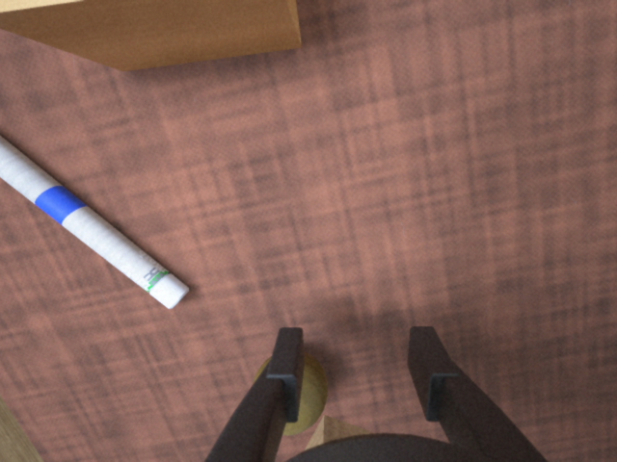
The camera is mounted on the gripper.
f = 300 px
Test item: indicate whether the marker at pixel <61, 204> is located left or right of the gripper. left
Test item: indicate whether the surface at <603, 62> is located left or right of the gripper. right
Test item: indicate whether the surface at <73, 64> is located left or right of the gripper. left
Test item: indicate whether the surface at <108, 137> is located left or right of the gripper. left
